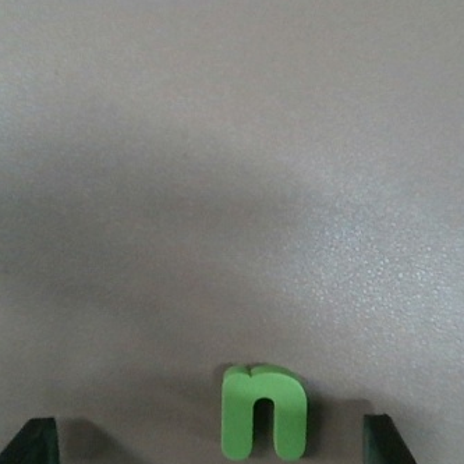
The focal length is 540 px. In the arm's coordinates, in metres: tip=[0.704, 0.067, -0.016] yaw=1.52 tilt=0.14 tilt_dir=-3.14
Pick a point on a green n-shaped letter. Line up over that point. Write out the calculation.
Green n-shaped letter: at (269, 382)
Spot straight below the gripper: (211, 427)
Gap right in the picture ≈ 0.018 m
Gap up in the picture ≈ 0.018 m
Picture right, in the arm's axes = (cos(yaw), sin(yaw)) = (cos(1.52), sin(1.52)) = (0.051, 0.999)
Picture up, in the arm's axes = (-sin(yaw), cos(yaw)) = (-0.999, 0.051)
Move = gap right × picture right + gap up × picture up = 0.018 × (0.051, 0.999) + 0.018 × (-0.999, 0.051) = (-0.017, 0.019) m
Target = tip + move = (0.704, 0.067) + (-0.017, 0.019) = (0.687, 0.086) m
Length of the move = √((-0.017)² + 0.019²) = 0.025 m
Lined up to begin with (within 0.02 m)? 0.025 ≥ 0.02, so no
